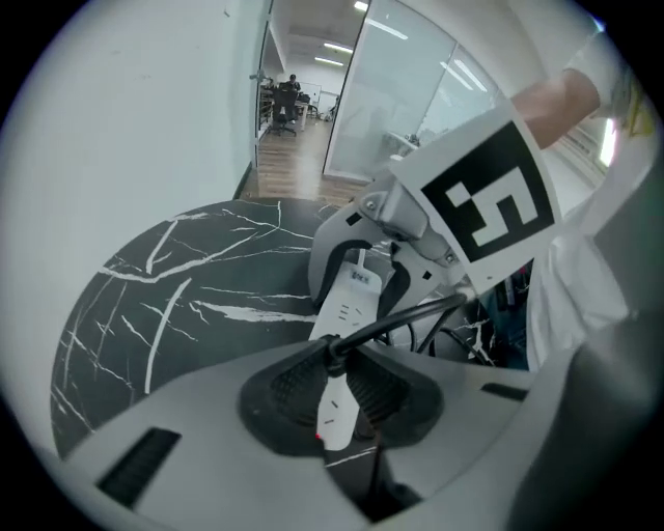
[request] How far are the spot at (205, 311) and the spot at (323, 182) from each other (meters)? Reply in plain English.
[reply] Straight-line distance, the spot at (205, 311) to the spot at (323, 182): 2.020 meters.
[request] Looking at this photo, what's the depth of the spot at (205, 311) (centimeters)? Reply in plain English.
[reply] The depth of the spot at (205, 311) is 14.8 centimeters.
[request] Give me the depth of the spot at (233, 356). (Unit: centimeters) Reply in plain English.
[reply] The spot at (233, 356) is at a depth of 13.3 centimeters.
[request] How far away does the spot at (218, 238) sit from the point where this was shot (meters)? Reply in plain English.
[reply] Along the camera's viewing axis, the spot at (218, 238) is 0.209 meters out.
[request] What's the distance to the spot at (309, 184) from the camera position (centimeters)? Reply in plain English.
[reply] The camera is separated from the spot at (309, 184) by 172.2 centimeters.
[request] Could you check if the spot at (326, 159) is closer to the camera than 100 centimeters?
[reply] No.
